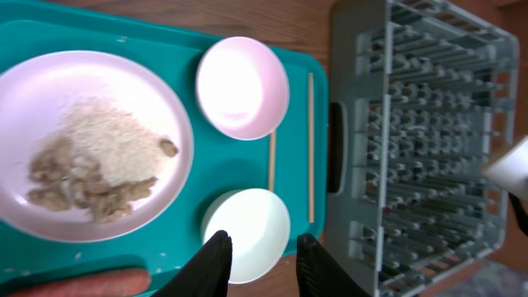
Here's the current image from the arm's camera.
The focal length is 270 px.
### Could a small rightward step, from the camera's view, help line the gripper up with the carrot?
No

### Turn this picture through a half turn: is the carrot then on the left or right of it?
Right

